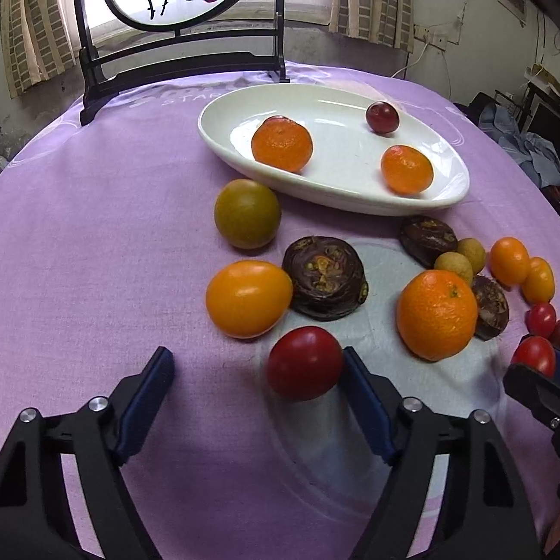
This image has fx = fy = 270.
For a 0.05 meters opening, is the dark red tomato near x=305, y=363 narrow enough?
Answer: Yep
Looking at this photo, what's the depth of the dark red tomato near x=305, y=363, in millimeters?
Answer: 94 millimeters
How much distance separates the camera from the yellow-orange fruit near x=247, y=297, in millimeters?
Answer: 106 millimeters
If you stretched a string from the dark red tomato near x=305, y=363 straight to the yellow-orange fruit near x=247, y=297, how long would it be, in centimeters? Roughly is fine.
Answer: 3 centimeters
